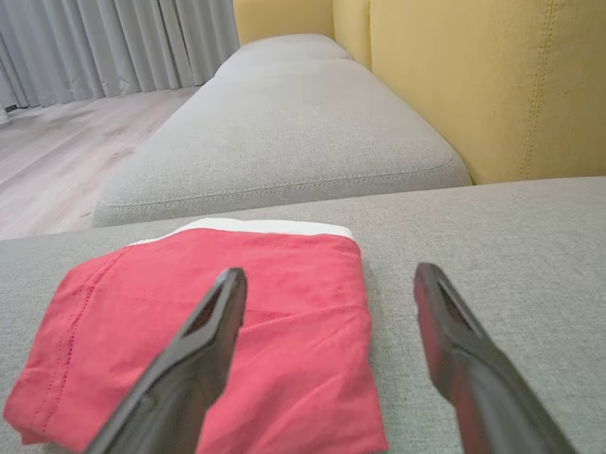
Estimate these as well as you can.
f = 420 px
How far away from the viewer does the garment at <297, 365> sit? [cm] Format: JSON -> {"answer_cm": 17.5}
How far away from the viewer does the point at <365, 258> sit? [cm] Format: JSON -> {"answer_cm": 29.1}
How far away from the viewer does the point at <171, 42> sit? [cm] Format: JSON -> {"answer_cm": 337.4}
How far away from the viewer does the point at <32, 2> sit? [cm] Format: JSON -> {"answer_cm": 320.4}
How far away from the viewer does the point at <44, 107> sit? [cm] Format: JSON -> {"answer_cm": 344.3}
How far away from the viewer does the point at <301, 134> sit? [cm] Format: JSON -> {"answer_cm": 64.3}
